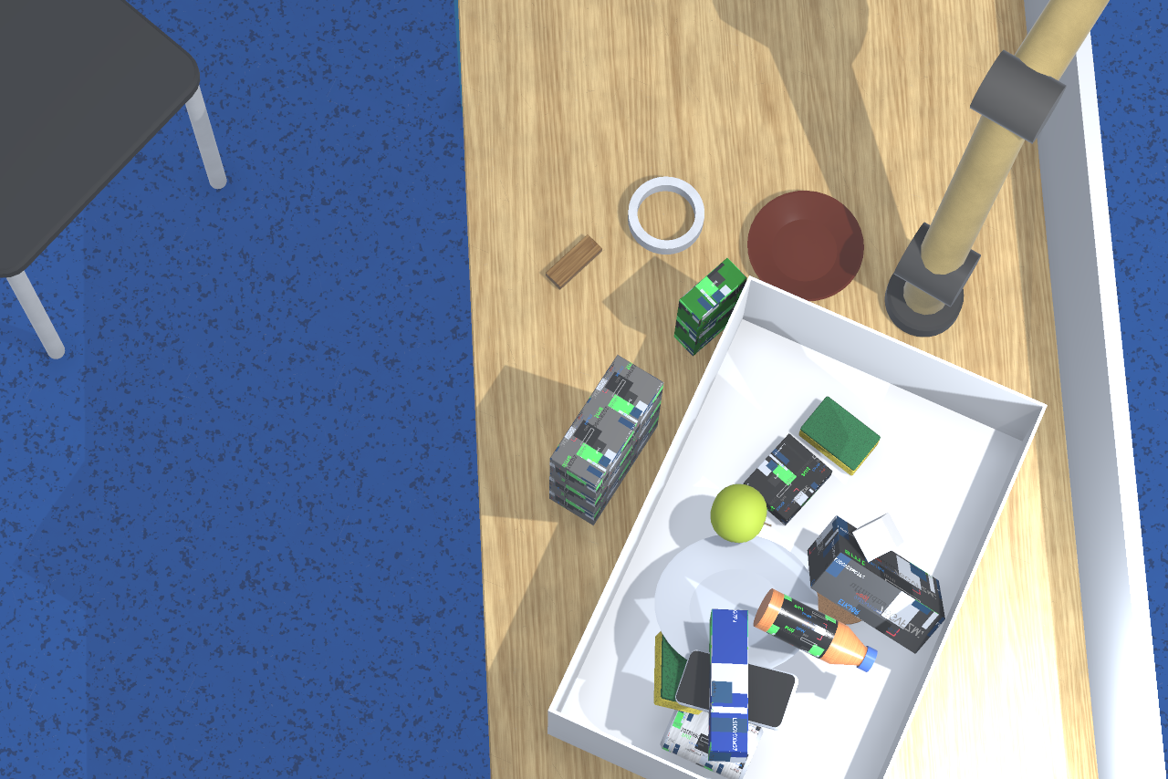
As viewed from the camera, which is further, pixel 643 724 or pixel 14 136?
pixel 14 136

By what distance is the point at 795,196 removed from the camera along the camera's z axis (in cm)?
399.1

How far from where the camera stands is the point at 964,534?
389.0 cm

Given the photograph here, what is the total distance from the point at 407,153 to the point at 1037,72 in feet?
5.659

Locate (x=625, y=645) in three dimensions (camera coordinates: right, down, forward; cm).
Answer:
(5.2, 32.1, 384.5)

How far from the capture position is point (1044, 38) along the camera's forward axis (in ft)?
11.375

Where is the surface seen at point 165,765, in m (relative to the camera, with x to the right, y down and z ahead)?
(-0.642, 0.578, 4.701)

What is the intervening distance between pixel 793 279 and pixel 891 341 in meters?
0.234

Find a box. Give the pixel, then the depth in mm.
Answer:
(876, 586), 3734 mm

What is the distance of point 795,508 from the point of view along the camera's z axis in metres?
3.866

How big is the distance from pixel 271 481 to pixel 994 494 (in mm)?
1371

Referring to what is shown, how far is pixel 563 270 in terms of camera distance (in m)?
3.966

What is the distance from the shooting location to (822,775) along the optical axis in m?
3.804

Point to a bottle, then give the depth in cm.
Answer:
[812, 631], 369.6 cm

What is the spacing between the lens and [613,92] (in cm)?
404.9

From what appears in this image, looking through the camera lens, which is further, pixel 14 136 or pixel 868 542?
pixel 14 136

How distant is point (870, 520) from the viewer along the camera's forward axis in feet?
12.772

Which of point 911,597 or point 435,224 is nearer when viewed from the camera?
point 911,597

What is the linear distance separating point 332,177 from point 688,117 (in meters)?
1.072
